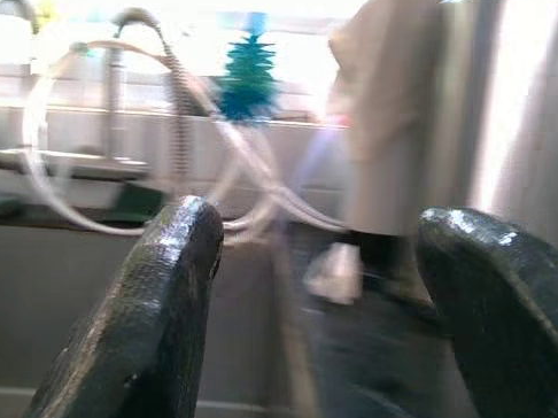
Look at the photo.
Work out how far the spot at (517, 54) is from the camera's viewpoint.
298 millimetres

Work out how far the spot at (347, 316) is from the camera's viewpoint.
327 millimetres

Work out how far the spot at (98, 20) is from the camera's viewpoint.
520 millimetres

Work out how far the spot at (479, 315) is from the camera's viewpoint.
78 millimetres

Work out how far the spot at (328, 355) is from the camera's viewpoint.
277 millimetres

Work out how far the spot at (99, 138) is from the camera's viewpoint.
543 millimetres

